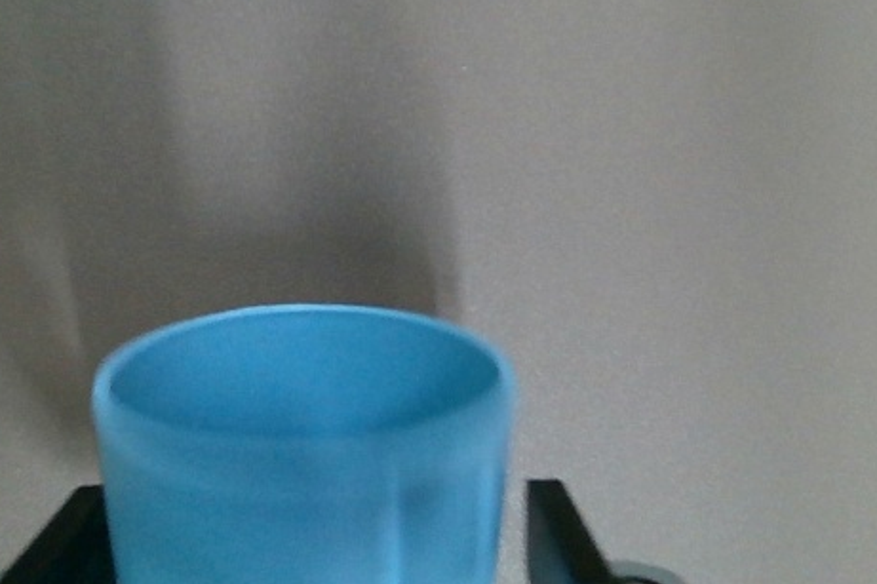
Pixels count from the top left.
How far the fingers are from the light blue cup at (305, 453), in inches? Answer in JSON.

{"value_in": 2.4}

